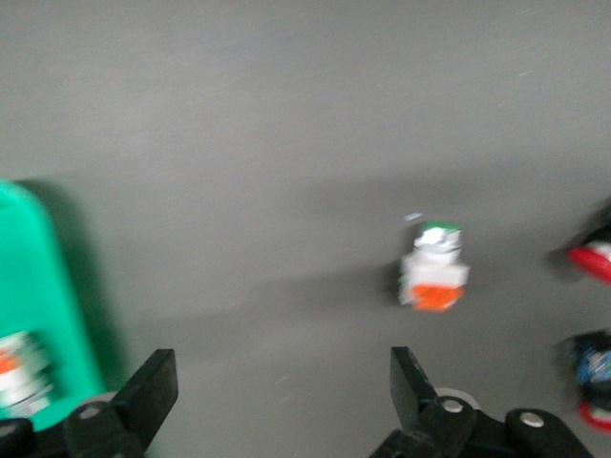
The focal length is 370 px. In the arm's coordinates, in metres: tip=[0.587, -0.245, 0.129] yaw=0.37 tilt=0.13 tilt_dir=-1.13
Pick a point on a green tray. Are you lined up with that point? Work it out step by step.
Green tray: at (39, 286)
Where the gripper would land: (294, 273)
Offset right in the picture ≈ -0.207 m
Offset up in the picture ≈ -0.006 m
Picture right, in the arm's axes = (cos(yaw), sin(yaw)) = (cos(0.37), sin(0.37)) = (0.932, 0.362)
Picture up, in the arm's axes = (-sin(yaw), cos(yaw)) = (-0.362, 0.932)
Move = offset right · picture right + offset up · picture up = -0.207 · (0.932, 0.362) + (-0.006) · (-0.362, 0.932) = (-0.191, -0.081) m
Goal = tip + move = (0.587, -0.245) + (-0.191, -0.081) = (0.396, -0.326) m
Length of the move = √((-0.191)² + (-0.081)²) = 0.207 m
Lined up (within 0.02 m)? 0.207 ≥ 0.02, so no
